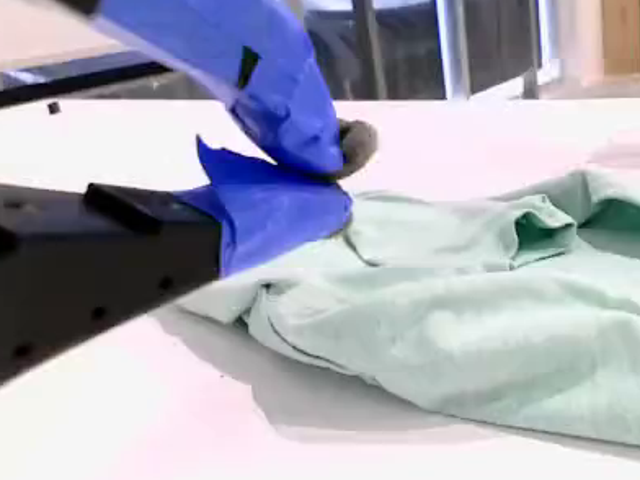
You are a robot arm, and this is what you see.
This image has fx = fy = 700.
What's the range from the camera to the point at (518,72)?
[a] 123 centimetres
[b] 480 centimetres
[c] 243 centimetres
c
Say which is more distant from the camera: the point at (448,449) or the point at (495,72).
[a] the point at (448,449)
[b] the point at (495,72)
b
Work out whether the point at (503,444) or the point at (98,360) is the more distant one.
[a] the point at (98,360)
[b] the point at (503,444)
a
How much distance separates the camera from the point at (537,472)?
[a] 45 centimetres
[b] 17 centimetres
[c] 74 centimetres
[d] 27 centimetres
b
